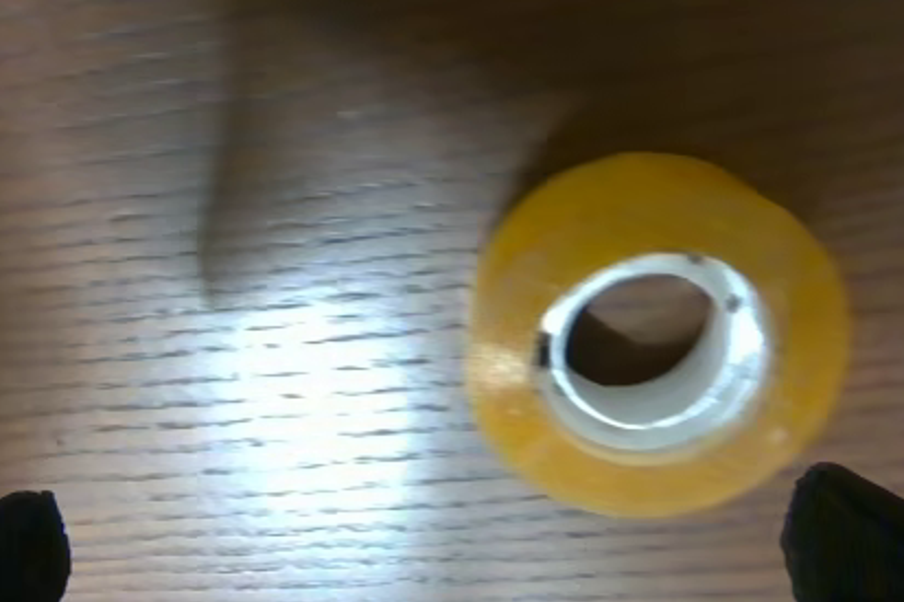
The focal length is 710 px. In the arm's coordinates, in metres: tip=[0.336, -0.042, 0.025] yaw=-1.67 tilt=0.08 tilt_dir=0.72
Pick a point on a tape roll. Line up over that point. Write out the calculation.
Tape roll: pixel (653, 449)
Going straight down, the gripper lands at: (414, 396)
Gap right in the image ≈ 0.039 m
Gap up in the image ≈ 0.002 m
Image right, in the arm's axes = (cos(yaw), sin(yaw)) = (cos(-1.67), sin(-1.67)) = (-0.099, -0.995)
Image up, in the arm's axes = (-sin(yaw), cos(yaw)) = (0.995, -0.099)
Move = gap right · image right + gap up · image up = 0.039 · (-0.099, -0.995) + 0.002 · (0.995, -0.099) = (-0.002, -0.039) m
Goal = tip + move = (0.336, -0.042) + (-0.002, -0.039) = (0.334, -0.081) m
Length of the move = √((-0.002)² + (-0.039)²) = 0.039 m
Already lined up (within 0.02 m)? 0.039 ≥ 0.02, so no
